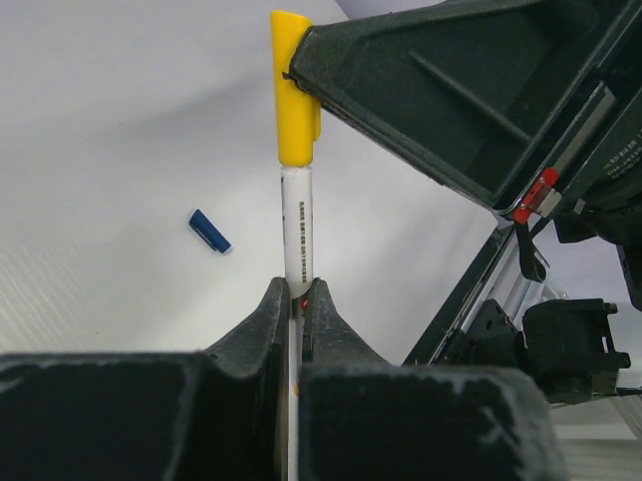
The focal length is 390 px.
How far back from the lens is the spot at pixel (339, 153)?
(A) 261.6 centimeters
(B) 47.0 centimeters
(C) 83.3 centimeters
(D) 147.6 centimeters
(B) 47.0 centimeters
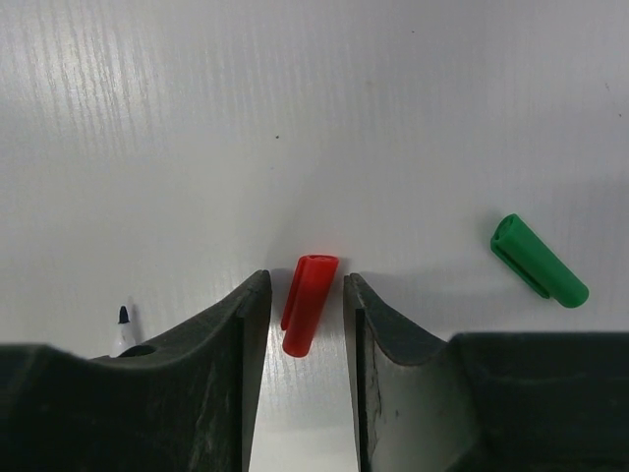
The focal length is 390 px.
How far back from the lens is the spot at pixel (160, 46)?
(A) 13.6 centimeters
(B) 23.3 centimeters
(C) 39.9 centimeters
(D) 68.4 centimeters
(A) 13.6 centimeters
